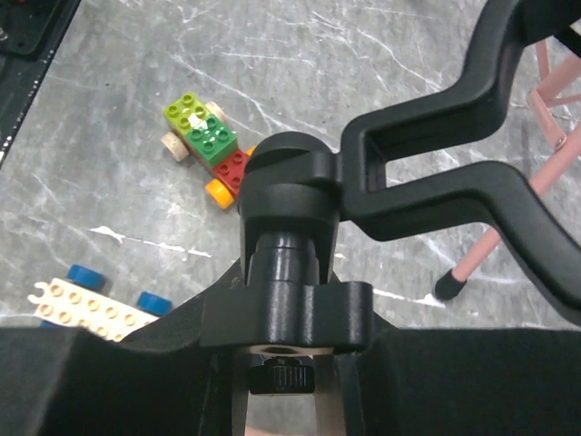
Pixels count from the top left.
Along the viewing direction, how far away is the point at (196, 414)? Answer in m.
Approximately 0.067 m.
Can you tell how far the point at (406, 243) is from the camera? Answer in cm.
36.4 cm.
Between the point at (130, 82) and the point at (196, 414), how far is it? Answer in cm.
I'd say 40.8 cm.
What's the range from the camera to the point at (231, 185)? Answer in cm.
I'd estimate 34.5 cm.
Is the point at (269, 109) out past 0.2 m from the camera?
yes
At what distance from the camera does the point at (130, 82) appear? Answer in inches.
16.0 in.
